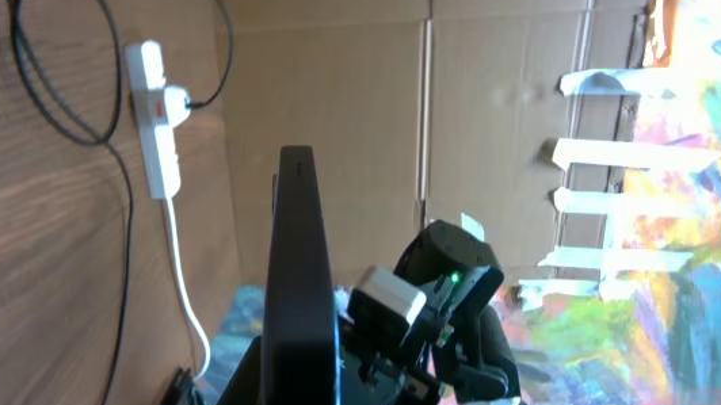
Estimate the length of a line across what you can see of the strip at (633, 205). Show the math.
Actual size ≈ 30.8 cm
Edges: (553, 199), (694, 211)
Size in pixels = √((694 − 553)² + (211 − 199)²) = 142 px
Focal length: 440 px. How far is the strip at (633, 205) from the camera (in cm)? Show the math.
Distance = focal length × actual size ÷ size in pixels = 440 × 30.8 ÷ 142 = 95.4 cm
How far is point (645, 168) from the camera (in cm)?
93.7
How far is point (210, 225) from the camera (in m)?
0.880
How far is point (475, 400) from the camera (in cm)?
39.1
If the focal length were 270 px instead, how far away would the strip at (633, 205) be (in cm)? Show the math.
Distance = focal length × actual size ÷ size in pixels = 270 × 30.8 ÷ 142 = 58.6 cm
